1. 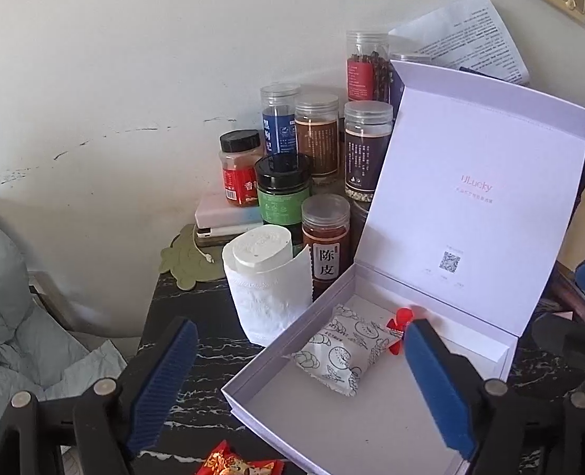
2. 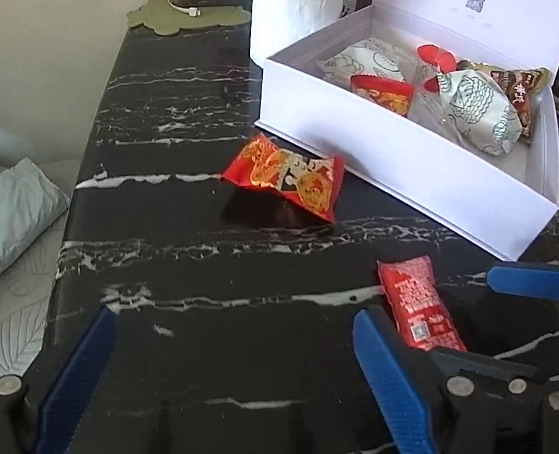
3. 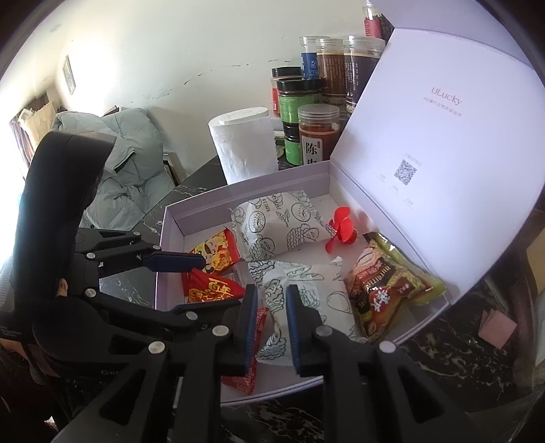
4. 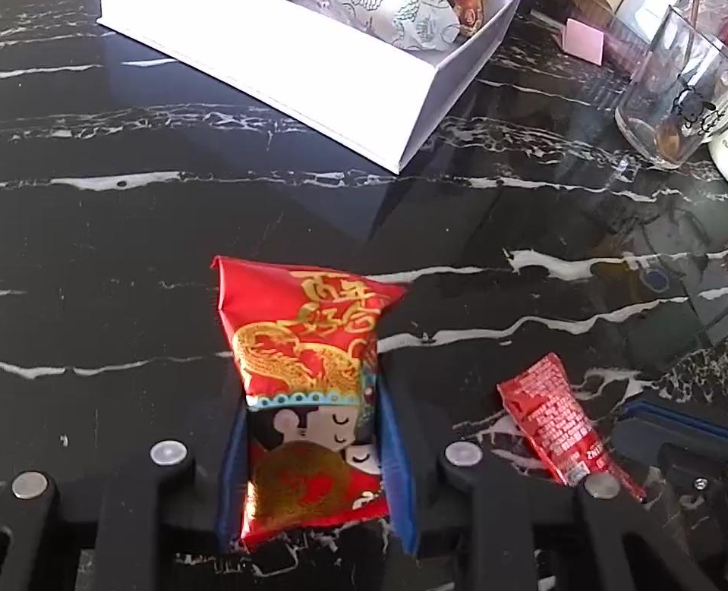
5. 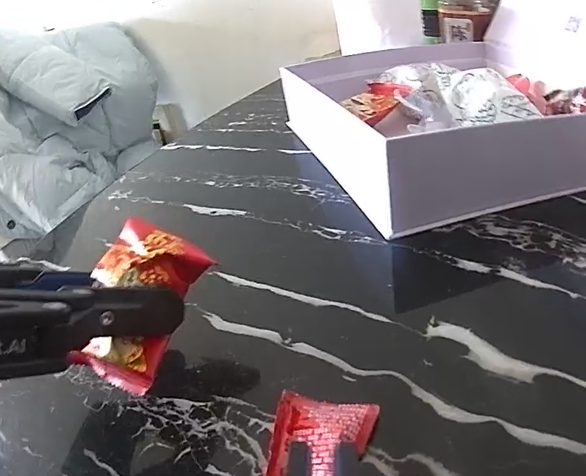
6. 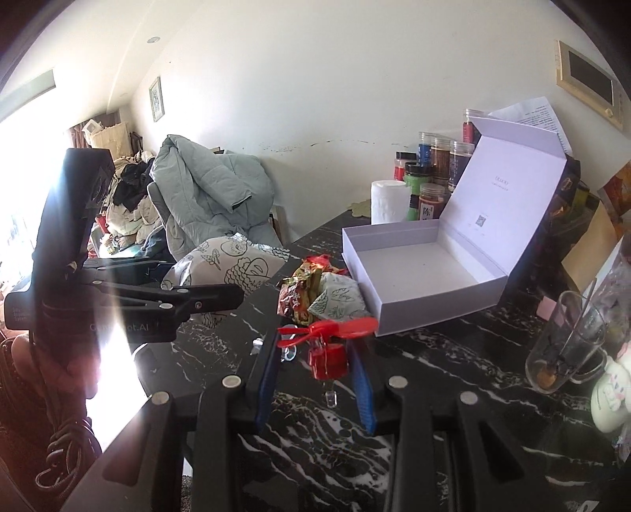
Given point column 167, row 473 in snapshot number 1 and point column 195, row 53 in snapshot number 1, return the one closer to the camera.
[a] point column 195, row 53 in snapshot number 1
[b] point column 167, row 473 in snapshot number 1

b

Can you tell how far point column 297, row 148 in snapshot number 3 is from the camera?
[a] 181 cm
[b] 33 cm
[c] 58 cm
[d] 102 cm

b

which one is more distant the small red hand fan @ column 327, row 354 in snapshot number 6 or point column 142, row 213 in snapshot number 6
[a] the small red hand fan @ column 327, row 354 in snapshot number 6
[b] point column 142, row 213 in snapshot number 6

b

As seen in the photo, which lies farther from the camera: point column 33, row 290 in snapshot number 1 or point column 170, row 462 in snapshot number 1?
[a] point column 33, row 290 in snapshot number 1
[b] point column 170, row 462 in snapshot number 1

a

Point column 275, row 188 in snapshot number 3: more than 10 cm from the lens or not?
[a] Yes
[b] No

a

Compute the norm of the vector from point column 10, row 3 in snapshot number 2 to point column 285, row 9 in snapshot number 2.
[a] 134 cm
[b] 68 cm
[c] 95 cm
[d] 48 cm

d

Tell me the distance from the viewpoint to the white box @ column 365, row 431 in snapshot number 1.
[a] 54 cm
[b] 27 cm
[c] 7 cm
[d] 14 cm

b

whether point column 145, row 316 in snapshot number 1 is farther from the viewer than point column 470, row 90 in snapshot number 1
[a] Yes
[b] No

a

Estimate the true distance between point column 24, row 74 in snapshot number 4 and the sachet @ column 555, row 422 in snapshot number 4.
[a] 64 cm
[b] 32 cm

b

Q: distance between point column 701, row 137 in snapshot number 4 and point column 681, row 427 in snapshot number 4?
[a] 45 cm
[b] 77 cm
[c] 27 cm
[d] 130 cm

c

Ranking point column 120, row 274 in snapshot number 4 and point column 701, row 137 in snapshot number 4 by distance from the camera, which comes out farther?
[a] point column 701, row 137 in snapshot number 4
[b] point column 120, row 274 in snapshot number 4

a

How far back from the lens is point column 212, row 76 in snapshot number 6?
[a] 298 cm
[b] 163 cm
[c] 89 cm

c

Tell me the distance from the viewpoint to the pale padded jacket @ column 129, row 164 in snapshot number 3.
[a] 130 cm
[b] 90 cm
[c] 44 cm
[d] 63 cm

d

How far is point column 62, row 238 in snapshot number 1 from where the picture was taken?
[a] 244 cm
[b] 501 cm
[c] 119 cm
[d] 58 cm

d

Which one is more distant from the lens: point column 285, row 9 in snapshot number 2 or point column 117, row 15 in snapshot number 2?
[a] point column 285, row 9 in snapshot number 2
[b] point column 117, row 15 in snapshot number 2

b

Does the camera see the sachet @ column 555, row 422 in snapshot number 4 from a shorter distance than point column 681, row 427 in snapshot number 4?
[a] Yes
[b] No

b

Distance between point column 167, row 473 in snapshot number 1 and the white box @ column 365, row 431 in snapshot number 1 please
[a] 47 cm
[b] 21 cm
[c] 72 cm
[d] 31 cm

b

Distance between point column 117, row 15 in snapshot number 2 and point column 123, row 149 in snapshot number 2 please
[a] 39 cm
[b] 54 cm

a

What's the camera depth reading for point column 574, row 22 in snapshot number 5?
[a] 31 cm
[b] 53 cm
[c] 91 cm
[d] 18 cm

a

